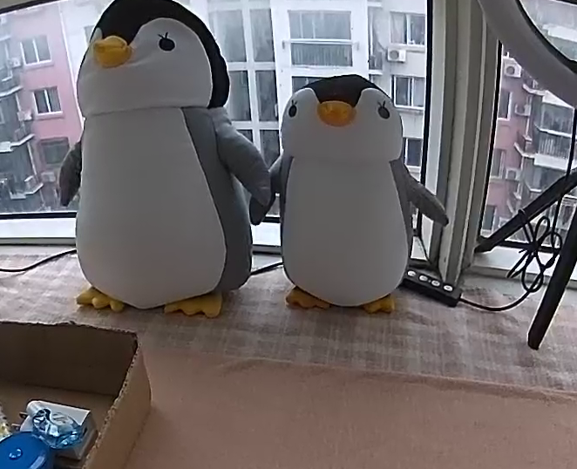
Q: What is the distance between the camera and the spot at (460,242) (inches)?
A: 21.1 in
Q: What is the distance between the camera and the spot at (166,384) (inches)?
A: 16.5 in
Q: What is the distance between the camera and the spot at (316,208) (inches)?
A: 18.7 in
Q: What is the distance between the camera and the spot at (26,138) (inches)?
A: 24.6 in
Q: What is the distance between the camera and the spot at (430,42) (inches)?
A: 19.8 in
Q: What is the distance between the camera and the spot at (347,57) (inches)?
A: 20.8 in
